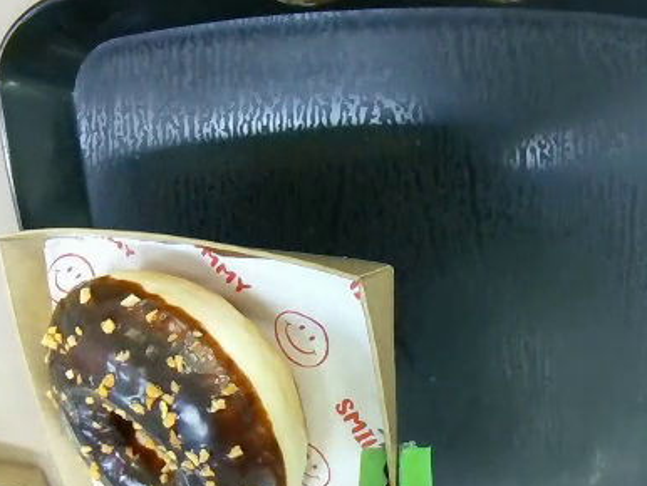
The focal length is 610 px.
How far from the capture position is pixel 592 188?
192mm

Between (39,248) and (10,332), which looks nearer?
(39,248)

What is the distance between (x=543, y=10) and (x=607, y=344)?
0.124 m

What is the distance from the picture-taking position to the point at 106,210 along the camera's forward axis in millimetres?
231

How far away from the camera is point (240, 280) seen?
150mm

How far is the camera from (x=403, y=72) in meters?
0.191

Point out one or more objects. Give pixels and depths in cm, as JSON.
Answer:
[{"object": "held carton", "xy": [351, 357], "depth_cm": 14.5}]

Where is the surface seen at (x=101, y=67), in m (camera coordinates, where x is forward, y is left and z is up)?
(0.210, 0.082, 0.066)

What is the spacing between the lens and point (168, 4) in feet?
0.612

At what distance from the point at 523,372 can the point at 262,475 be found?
0.408ft

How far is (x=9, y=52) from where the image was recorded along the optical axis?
188 millimetres

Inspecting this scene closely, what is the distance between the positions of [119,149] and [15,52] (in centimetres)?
5.5

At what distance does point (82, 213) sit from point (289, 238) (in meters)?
0.084

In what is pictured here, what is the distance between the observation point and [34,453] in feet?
0.984

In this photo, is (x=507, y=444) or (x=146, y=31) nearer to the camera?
(x=146, y=31)

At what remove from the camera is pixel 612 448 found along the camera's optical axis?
0.744 ft

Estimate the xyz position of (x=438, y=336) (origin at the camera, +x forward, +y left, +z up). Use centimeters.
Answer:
(22.3, -4.3, -3.5)

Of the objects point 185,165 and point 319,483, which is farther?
point 185,165
